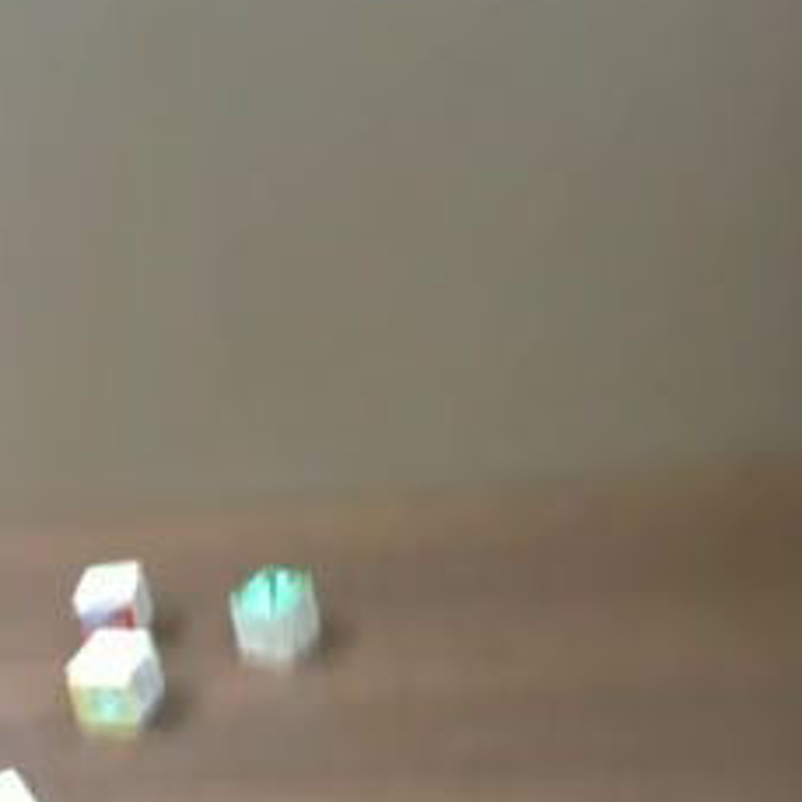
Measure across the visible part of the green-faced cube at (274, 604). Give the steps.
True span ≈ 4.5 cm
Endpoints: (274, 569), (274, 667)
Span in the image = 667 - 569 = 98 px
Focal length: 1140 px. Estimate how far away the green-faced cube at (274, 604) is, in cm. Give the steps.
Depth = focal length * true span / span in the image = 1140 * 4.5 / 98 = 52.3 cm
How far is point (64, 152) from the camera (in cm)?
61.9
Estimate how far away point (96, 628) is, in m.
0.560
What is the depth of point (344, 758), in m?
0.462
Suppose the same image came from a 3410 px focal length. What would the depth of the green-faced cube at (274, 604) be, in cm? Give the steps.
Depth = focal length * true span / span in the image = 3410 * 4.5 / 98 = 156.6 cm
